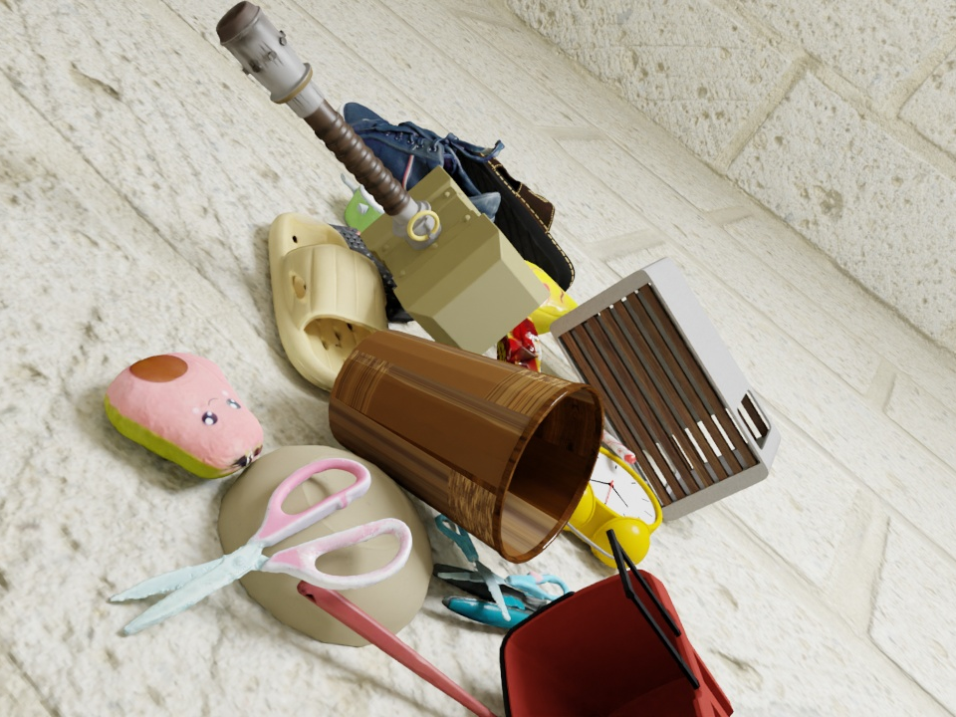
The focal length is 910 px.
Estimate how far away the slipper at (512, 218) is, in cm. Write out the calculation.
Edges: (461, 152), (570, 287)
True span across the line of sight ~ 23.1 cm
Apparent span = sqrt((570 - 461)**2 + (287 - 152)**2) = 174 px
Depth = focal length * true span / apparent span = 910 * 23.1 / 174 = 120.8 cm
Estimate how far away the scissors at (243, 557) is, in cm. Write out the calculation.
Edges: (110, 599), (412, 538)
True span across the line of sight ~ 17.5 cm
Apparent span = sqrt((412 - 110)**2 + (599 - 538)**2) = 308 px
Depth = focal length * true span / apparent span = 910 * 17.5 / 308 = 51.7 cm
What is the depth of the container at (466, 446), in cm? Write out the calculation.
Edges: (360, 342), (581, 497)
True span across the line of sight ~ 19.7 cm
Apparent span = sqrt((581 - 360)**2 + (497 - 342)**2) = 270 px
Depth = focal length * true span / apparent span = 910 * 19.7 / 270 = 66.4 cm
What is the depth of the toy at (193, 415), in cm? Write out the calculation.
Edges: (119, 373), (260, 453)
True span across the line of sight ~ 10.8 cm
Apparent span = sqrt((260 - 119)**2 + (453 - 373)**2) = 162 px
Depth = focal length * true span / apparent span = 910 * 10.8 / 162 = 60.7 cm
